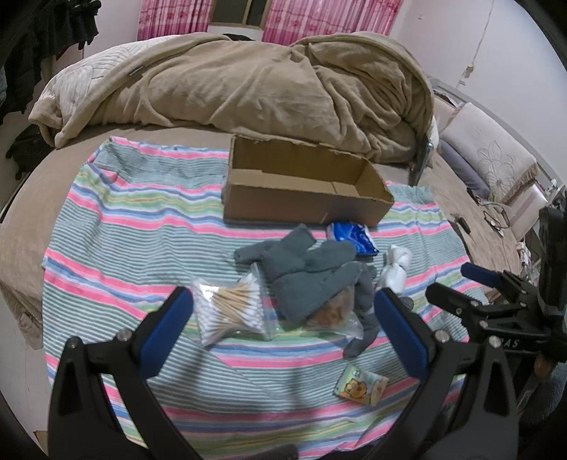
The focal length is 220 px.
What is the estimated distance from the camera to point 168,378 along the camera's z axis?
0.479 ft

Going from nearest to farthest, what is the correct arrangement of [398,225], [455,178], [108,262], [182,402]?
[182,402]
[108,262]
[398,225]
[455,178]

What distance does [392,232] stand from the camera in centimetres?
37.1

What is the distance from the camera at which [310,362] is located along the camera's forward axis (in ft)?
0.769

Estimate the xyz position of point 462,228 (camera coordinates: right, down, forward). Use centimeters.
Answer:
(61.6, -0.4, 55.6)

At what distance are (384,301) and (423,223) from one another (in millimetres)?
436

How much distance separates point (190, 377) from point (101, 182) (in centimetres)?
31.7

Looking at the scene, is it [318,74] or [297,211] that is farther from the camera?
[318,74]

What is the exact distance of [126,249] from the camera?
241 millimetres

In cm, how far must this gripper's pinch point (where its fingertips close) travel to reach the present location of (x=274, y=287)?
11.7

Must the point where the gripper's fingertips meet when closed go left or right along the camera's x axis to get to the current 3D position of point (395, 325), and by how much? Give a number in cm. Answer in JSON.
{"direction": "right", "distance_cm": 5.2}

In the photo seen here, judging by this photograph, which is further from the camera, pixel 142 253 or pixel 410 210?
pixel 410 210

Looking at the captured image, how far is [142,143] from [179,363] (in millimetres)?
380

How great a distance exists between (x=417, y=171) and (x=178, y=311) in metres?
0.724

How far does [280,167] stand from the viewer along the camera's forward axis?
14.96 inches

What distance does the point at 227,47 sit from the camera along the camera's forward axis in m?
0.513

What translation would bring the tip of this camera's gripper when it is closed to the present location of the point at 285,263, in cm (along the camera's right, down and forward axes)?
(0.4, 0.2, 11.2)

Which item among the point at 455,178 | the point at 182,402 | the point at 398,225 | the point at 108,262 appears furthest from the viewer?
the point at 455,178

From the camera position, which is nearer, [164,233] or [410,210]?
[164,233]

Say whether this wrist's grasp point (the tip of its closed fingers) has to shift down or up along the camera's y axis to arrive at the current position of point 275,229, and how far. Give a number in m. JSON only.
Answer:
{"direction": "up", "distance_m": 0.036}

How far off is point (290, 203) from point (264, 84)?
37.3 cm

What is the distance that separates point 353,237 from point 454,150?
4.601ft

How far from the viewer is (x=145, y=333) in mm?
66

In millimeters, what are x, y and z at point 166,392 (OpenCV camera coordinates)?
(-106, 149, 136)

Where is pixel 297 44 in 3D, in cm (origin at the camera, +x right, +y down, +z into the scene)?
(5.4, -68.4, 58.6)

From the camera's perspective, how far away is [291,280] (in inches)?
9.36

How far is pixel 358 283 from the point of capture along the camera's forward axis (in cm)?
25.2
